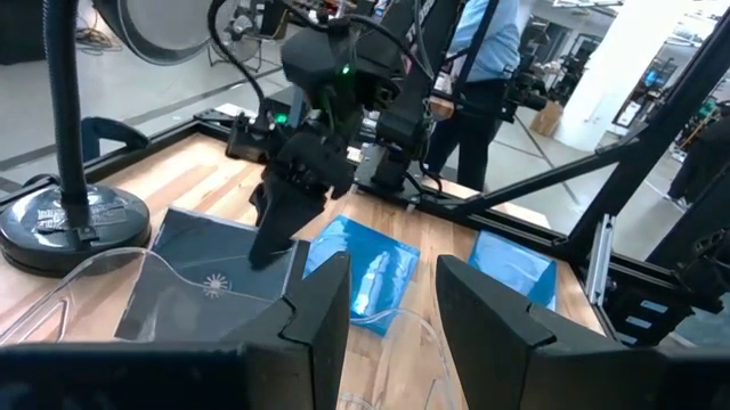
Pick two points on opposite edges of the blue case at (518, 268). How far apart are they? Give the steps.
Physical span ≈ 13.7 cm
Opposite edges: (473, 248), (556, 286)
Span in pixels = √((556 - 473)² + (286 - 248)²) = 91 px
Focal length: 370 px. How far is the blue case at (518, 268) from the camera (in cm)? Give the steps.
Distance = focal length · physical span / span in pixels = 370 · 13.7 / 91 = 55.7 cm
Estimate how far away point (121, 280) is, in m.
0.367
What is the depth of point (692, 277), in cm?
63.8
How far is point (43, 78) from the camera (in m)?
2.622
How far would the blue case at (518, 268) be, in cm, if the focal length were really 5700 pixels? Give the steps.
Distance = focal length · physical span / span in pixels = 5700 · 13.7 / 91 = 858.1 cm
